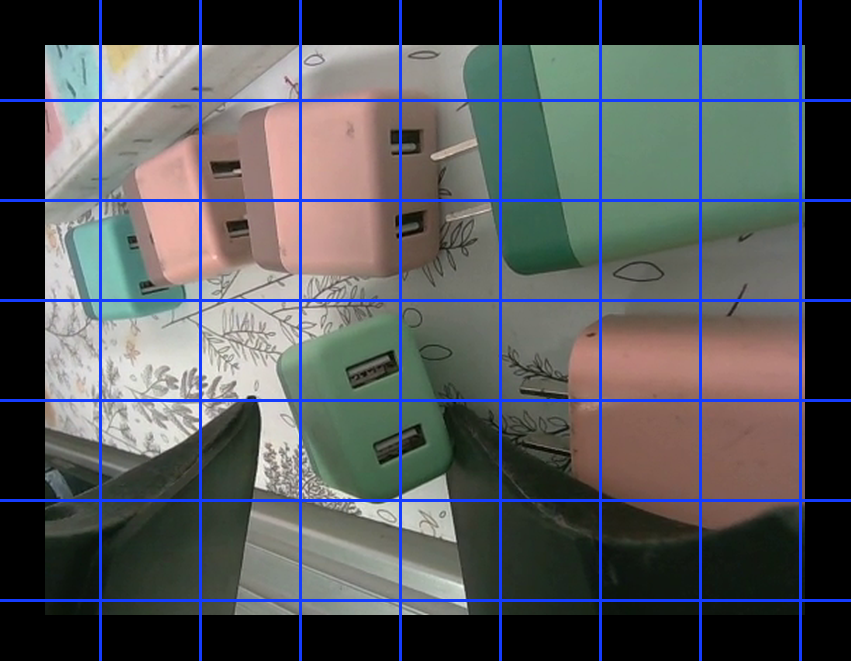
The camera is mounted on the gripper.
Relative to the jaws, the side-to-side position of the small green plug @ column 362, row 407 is 0.003 m right.
